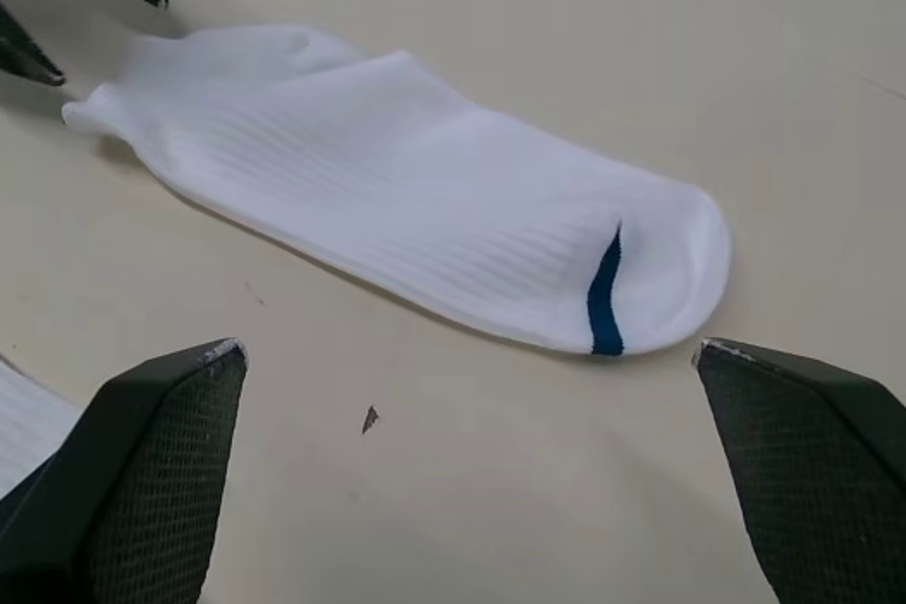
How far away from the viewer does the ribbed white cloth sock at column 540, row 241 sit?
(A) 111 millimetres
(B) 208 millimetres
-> B
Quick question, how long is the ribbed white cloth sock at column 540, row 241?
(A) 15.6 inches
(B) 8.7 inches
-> B
